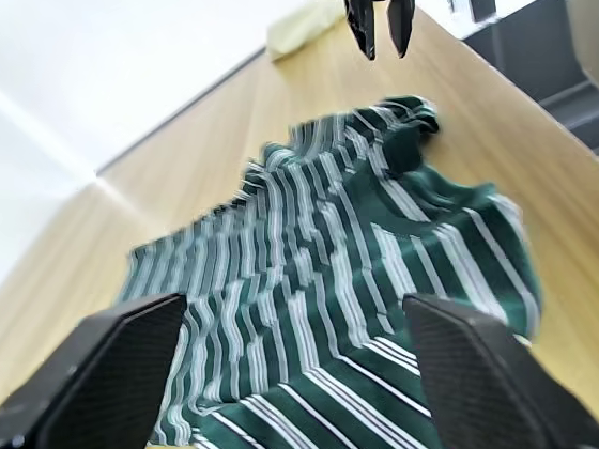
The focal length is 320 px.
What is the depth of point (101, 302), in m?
0.406
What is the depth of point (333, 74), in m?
0.467
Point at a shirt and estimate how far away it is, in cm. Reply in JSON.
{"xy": [348, 263], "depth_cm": 23.1}
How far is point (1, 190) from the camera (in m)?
0.717
